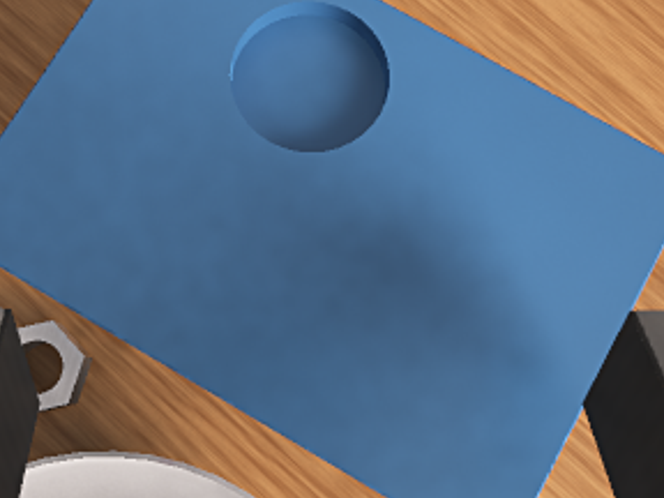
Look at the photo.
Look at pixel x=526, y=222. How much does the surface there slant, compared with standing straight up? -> roughly 90 degrees
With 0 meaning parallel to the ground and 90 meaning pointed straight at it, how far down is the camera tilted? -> roughly 78 degrees
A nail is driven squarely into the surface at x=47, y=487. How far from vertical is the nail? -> roughly 56 degrees
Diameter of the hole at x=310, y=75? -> roughly 2.8 centimeters
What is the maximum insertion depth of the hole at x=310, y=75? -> roughly 0.5 centimeters
